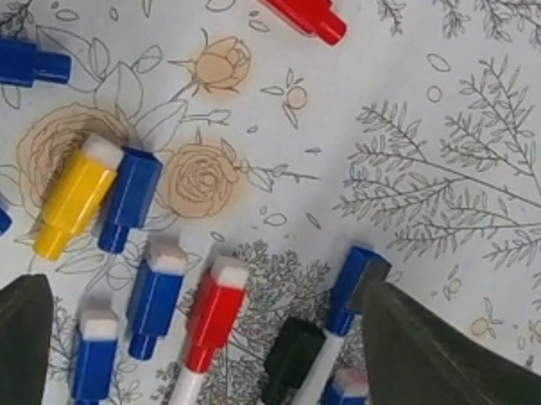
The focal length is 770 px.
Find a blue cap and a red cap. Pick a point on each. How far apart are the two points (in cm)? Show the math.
Blue cap: pixel (131, 194), depth ≈ 24.0 cm
Red cap: pixel (221, 287), depth ≈ 26.3 cm
Gap in the image plane ≈ 4.2 cm
Depth gap = 26.3 - 24.0 = 2.3 cm
Straight-line distance = sqrt(gap in the image plane^2 + depth gap^2) = sqrt(4.2^2 + 2.3^2) = 4.8 cm
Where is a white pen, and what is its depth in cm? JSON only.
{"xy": [94, 359], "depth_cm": 25.5}
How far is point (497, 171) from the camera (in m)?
0.30
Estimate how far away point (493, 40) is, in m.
0.28
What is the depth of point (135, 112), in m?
0.25
